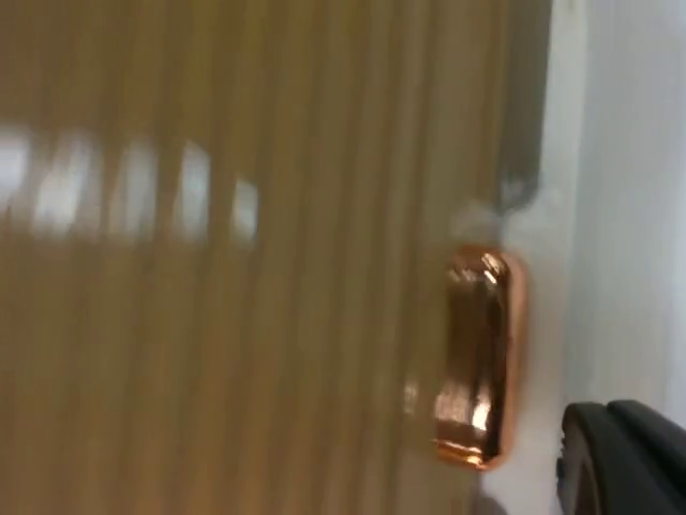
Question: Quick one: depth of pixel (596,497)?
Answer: 4.4 in

